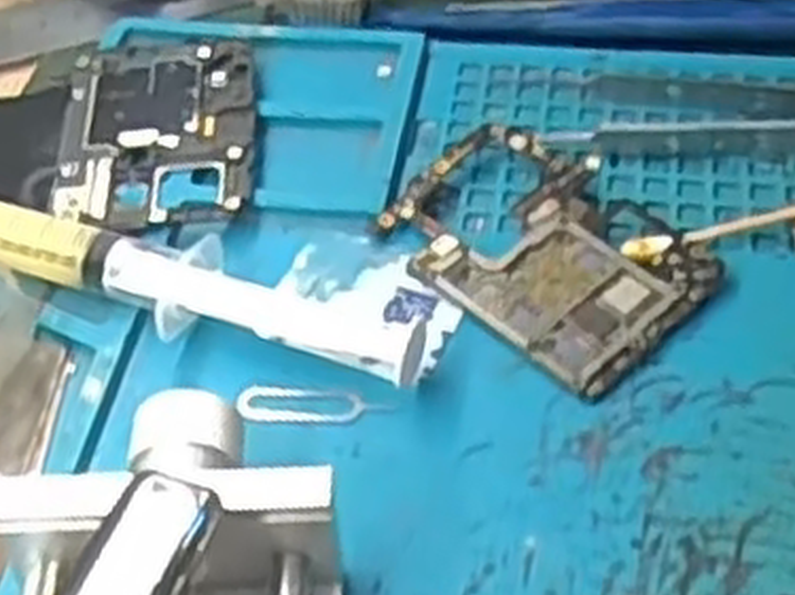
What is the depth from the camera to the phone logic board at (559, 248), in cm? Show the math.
Edges: (428, 164), (661, 344)
Physical size parallel to the image plane ≈ 6.5 cm
Size in pixels = √((661 - 428)² + (344 - 164)²) = 294 px
Focal length ≈ 1360 px
Depth = focal length · physical size / size in pixels = 1360 · 6.5 / 294 = 30.1 cm
